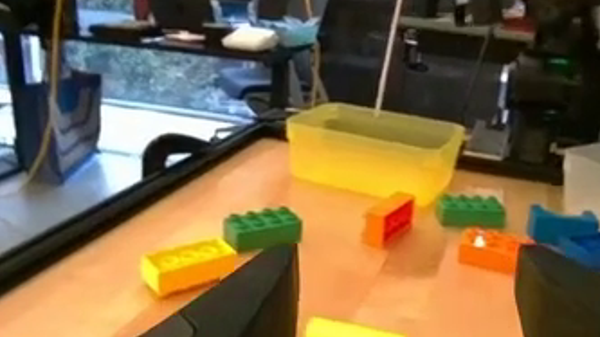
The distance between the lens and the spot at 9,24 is 2.33 meters.
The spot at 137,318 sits 0.41 meters from the camera.
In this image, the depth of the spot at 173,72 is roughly 3.54 meters.
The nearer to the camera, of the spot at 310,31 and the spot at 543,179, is the spot at 543,179.
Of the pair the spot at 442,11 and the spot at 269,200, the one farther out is the spot at 442,11.
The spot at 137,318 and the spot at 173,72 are 3.26 meters apart.
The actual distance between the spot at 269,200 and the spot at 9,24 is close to 2.12 meters.
